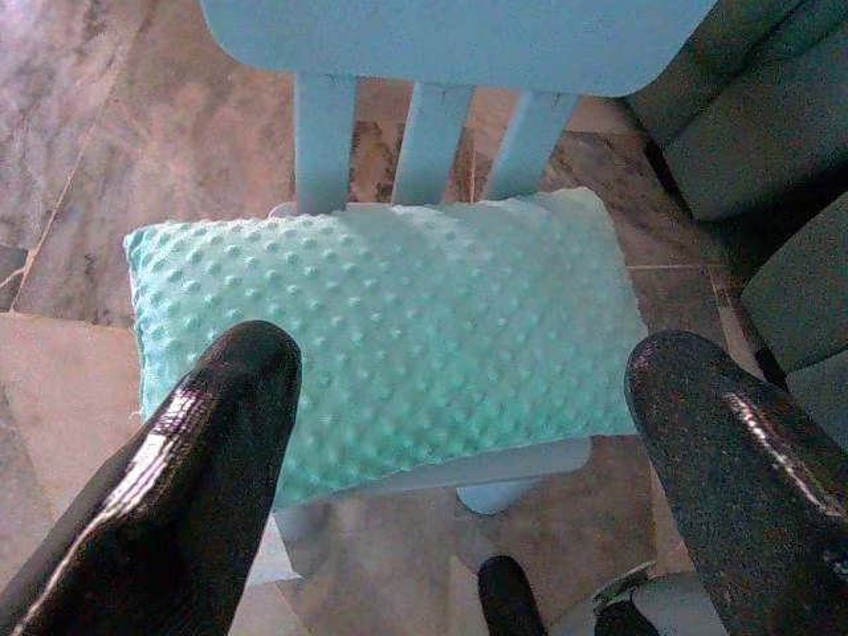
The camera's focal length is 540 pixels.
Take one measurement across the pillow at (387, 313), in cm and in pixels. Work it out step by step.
True span: about 24.2 cm
Opposite edges: (378, 204), (404, 489)
Span in the image = sqrt((404 - 378)^2 + (489 - 204)^2) = 286 px
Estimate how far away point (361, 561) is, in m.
0.705
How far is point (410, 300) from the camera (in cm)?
40.4
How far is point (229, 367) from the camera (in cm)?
7.8
